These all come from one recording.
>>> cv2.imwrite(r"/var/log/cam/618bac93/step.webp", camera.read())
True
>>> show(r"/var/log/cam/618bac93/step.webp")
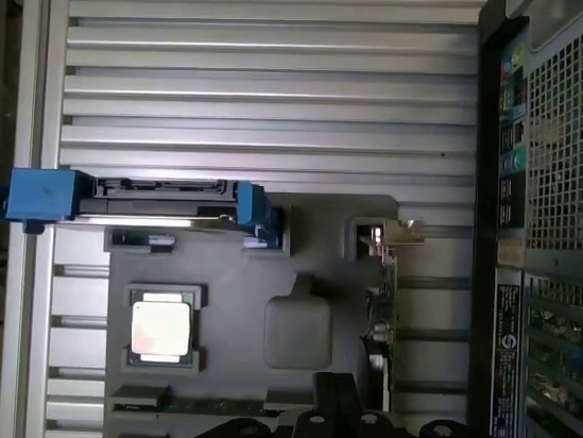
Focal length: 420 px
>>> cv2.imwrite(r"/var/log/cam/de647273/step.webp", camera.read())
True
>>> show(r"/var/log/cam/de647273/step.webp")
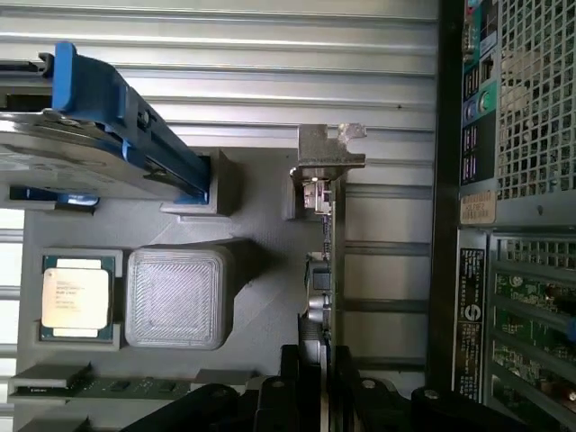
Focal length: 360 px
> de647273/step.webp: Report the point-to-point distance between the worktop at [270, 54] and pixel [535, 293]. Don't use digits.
nine inches
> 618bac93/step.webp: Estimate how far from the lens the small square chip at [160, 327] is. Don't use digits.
twelve inches
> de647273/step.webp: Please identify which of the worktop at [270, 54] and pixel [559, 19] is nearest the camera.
pixel [559, 19]
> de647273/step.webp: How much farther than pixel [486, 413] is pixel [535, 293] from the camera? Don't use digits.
five inches
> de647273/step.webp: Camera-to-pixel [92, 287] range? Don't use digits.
nine inches
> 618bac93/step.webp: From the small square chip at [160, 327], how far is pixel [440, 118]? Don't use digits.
ten inches
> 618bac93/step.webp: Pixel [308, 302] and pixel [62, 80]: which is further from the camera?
pixel [62, 80]
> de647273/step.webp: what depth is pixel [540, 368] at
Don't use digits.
nine inches
